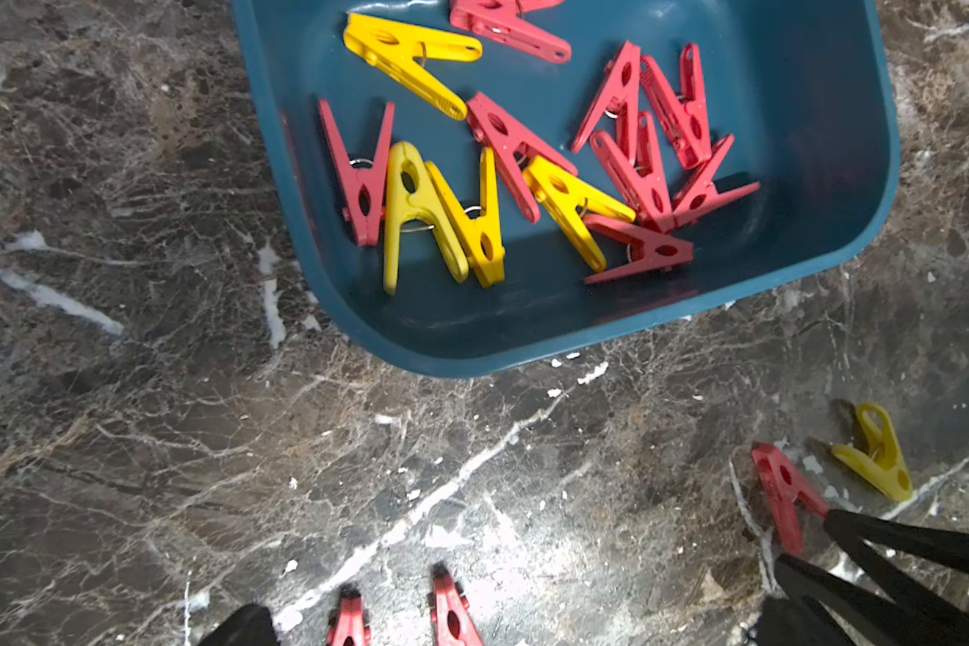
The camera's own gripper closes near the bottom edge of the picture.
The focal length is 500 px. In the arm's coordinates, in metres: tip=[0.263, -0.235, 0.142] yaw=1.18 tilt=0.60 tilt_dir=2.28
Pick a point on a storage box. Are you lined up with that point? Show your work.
Storage box: at (771, 67)
Spot straight below the gripper: (423, 482)
Offset right in the picture ~ 0.165 m
Offset up in the picture ~ 0.186 m
Picture right, in the arm's axes = (cos(yaw), sin(yaw)) = (cos(1.18), sin(1.18)) = (0.381, 0.925)
Picture up, in the arm's axes = (-sin(yaw), cos(yaw)) = (-0.925, 0.381)
Move = offset right * picture right + offset up * picture up = 0.165 * (0.381, 0.925) + 0.186 * (-0.925, 0.381) = (-0.109, 0.223) m
New position = tip + move = (0.263, -0.235) + (-0.109, 0.223) = (0.154, -0.012) m
Length of the move = sqrt((-0.109)**2 + 0.223**2) = 0.248 m
Lined up (within 0.02 m)? 0.248 >= 0.02, so no
